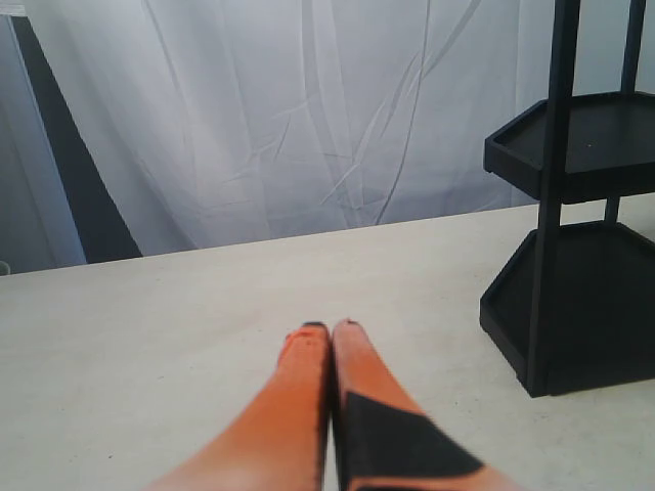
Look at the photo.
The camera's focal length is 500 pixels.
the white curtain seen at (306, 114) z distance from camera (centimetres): 73.4
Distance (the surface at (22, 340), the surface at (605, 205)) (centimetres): 68.7
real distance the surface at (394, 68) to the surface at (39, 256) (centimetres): 62.6
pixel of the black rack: (574, 234)
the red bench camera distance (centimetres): no red bench in view
